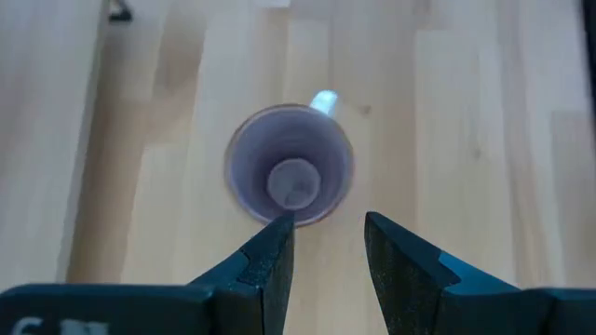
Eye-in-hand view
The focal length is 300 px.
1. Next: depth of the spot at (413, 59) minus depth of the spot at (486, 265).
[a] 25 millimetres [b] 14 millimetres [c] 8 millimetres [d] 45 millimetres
d
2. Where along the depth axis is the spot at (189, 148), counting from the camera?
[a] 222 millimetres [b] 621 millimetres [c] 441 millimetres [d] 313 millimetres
d
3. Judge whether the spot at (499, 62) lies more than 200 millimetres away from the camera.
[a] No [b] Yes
b
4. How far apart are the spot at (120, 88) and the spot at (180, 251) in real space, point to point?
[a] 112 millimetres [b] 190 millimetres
b
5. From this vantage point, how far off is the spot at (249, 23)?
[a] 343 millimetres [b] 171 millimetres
a
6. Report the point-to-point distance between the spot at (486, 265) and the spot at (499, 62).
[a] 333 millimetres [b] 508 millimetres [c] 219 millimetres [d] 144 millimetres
c
